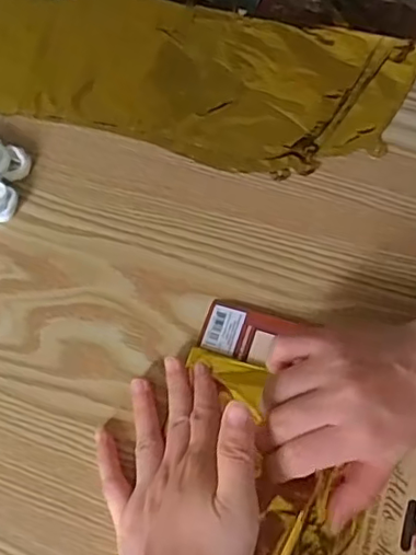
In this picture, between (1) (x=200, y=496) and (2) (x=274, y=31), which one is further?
(2) (x=274, y=31)

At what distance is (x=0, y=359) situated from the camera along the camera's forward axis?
42.2cm

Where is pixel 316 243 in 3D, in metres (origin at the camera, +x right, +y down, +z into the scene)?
(0.079, -0.025, 0.451)

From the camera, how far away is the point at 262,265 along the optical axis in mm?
445

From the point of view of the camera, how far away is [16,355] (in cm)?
42.3

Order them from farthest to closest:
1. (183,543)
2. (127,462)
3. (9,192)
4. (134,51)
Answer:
(134,51)
(9,192)
(127,462)
(183,543)

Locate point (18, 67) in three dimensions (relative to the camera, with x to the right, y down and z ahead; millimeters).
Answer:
(-170, -188, 544)

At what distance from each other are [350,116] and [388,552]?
1.028 feet

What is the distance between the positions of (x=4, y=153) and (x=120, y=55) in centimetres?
13.9

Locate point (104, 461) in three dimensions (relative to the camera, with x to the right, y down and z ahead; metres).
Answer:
(-0.063, 0.111, 0.380)

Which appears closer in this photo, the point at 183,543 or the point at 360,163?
the point at 183,543

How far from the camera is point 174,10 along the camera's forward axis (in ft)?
1.841

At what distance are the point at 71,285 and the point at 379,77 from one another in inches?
11.92

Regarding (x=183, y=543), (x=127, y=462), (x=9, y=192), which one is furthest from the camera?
(x=9, y=192)

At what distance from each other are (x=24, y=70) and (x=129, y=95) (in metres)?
0.108

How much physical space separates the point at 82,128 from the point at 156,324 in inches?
7.19

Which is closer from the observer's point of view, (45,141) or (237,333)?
(237,333)

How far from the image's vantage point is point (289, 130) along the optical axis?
0.485 metres

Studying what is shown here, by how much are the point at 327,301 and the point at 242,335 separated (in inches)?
2.53

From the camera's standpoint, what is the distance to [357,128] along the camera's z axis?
489mm

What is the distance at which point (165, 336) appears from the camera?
423 millimetres

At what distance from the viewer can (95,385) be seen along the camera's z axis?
41.1cm

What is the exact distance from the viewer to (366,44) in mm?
530
